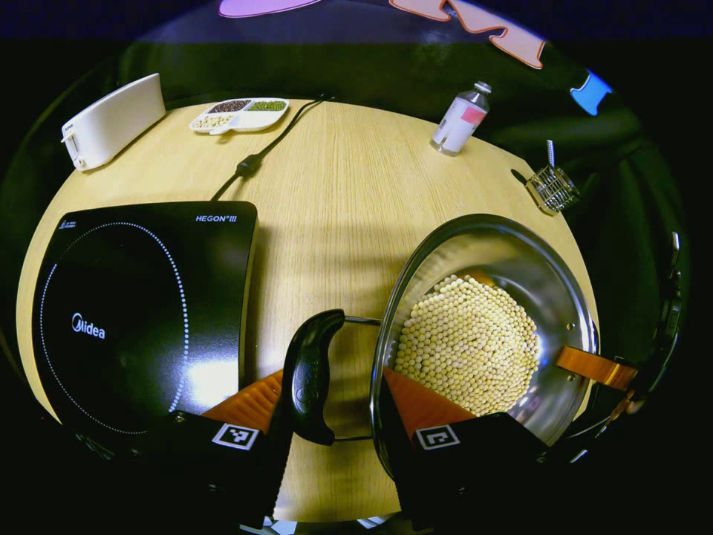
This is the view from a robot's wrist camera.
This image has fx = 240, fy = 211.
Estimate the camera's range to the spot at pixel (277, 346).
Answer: approx. 163 mm
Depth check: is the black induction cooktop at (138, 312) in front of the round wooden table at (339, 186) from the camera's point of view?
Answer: yes
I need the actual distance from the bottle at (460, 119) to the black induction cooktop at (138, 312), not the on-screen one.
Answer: approx. 477 mm
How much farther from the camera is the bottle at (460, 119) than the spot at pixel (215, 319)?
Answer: approx. 169 mm
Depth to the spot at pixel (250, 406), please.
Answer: approx. 83 mm
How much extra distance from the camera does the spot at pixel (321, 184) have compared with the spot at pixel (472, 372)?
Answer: approx. 82 mm
